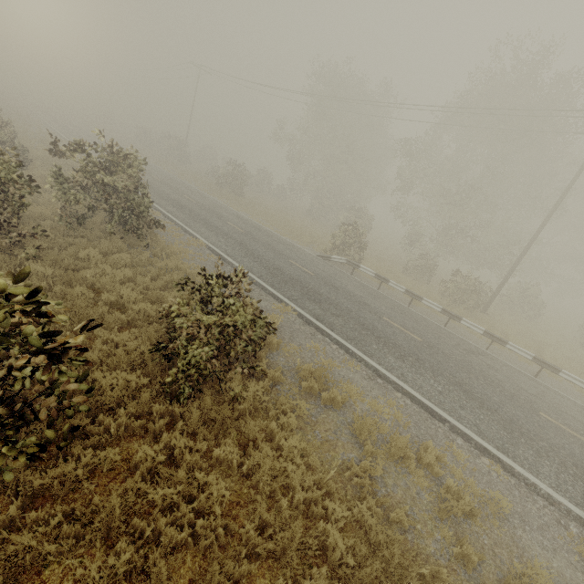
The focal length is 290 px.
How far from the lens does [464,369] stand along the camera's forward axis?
414 inches

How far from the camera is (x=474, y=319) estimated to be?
17469 millimetres

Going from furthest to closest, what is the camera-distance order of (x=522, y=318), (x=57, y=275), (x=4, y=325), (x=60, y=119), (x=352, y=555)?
(x=60, y=119), (x=522, y=318), (x=57, y=275), (x=352, y=555), (x=4, y=325)

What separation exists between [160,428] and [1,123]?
18383mm

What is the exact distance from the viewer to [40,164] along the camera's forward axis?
687 inches

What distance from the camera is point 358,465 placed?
18.9ft

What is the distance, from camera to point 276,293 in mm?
11500

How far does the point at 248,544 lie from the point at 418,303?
1493 cm

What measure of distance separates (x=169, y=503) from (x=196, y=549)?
27.6 inches

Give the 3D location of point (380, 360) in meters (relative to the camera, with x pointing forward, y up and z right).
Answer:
(9.33, -2.20, 2.84)

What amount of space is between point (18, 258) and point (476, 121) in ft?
93.8

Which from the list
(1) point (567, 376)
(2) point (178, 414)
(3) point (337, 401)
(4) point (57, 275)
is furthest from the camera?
(1) point (567, 376)

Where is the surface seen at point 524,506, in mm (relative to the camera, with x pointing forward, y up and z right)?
(6125, -4508, 4871)

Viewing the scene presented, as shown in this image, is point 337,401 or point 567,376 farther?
point 567,376

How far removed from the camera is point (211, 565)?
11.7 ft

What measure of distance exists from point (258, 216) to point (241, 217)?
3.71 meters

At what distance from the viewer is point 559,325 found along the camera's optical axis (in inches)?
942

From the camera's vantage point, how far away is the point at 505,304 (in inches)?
892

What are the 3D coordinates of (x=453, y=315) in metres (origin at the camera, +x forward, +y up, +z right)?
(14.34, -1.14, 7.96)

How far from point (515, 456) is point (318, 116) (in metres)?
31.5

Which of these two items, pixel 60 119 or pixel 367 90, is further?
pixel 60 119

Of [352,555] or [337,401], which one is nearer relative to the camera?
[352,555]

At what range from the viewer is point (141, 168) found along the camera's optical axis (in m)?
11.1
